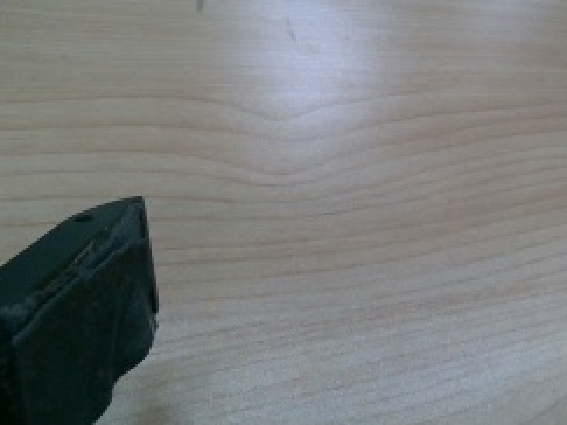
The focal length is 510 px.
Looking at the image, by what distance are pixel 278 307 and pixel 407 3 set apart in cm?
17.2

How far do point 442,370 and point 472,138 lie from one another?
91mm

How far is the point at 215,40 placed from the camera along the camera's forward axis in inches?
7.67

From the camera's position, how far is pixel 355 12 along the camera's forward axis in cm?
22.1

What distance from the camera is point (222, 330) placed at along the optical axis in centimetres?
12.1

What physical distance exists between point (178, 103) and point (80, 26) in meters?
0.05

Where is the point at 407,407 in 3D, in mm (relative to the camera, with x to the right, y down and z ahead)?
(28, 44, 113)

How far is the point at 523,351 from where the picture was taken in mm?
123

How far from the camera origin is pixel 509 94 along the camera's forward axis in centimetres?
19.6

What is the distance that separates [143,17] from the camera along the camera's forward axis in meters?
0.20

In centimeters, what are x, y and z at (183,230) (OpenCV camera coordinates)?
(-2.6, 0.5, 13.8)

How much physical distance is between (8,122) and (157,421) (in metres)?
0.10

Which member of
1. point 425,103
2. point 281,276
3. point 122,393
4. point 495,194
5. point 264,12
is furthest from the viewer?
point 264,12

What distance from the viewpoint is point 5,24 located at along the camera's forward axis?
0.19m

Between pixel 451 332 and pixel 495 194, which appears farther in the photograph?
pixel 495 194

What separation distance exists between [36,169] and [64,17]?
0.08 m

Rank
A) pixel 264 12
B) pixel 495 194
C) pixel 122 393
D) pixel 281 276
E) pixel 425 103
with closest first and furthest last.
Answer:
pixel 122 393, pixel 281 276, pixel 495 194, pixel 425 103, pixel 264 12

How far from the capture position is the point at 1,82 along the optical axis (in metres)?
0.17

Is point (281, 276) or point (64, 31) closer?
point (281, 276)

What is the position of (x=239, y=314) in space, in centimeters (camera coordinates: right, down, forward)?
(-1.0, 2.4, 12.4)

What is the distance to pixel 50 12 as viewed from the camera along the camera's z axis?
19.4 cm

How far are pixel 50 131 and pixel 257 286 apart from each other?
0.08 metres

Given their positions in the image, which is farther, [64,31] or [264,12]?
[264,12]
